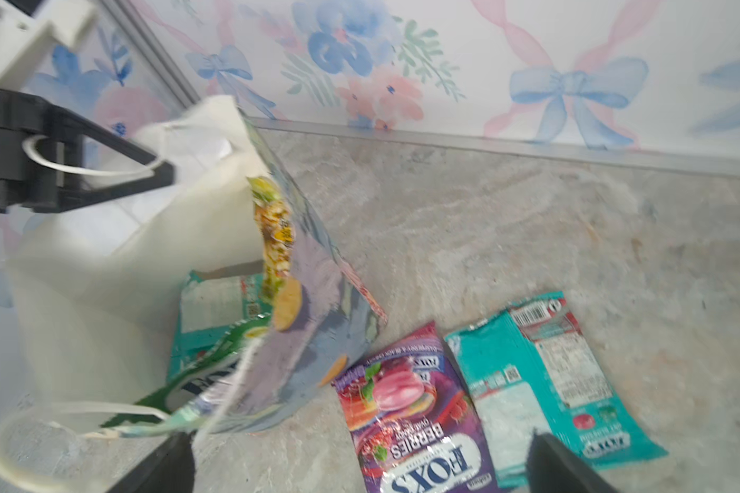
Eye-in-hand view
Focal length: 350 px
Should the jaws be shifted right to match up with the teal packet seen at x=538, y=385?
yep
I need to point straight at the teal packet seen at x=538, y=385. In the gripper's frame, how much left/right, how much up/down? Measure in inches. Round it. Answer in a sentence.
The in-plane displacement from the gripper axis to the teal packet seen at x=538, y=385 amounts to 7 in to the right and 7 in down.
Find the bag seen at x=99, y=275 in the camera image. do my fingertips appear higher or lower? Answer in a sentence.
The fingertips are lower in the camera image.
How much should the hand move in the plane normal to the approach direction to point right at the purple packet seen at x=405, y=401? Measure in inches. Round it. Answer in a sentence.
The alignment correction needed for the purple packet seen at x=405, y=401 in gripper coordinates is 2 in to the right and 8 in down.
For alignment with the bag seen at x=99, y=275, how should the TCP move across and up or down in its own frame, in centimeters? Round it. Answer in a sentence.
The in-plane displacement from the gripper axis to the bag seen at x=99, y=275 amounts to 21 cm to the left and 6 cm down.
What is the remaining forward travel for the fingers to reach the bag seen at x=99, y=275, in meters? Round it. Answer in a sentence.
In the pointing direction, the distance still to close between the jaws and the bag seen at x=99, y=275 is 0.19 m.
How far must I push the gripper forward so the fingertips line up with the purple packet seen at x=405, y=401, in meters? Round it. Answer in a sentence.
Measured along the approach axis, the fingertips are short of the purple packet seen at x=405, y=401 by 0.19 m.
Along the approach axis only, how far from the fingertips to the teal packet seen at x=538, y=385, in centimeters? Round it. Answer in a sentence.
The remaining forward travel before the fingers are even with the teal packet seen at x=538, y=385 is 18 cm.
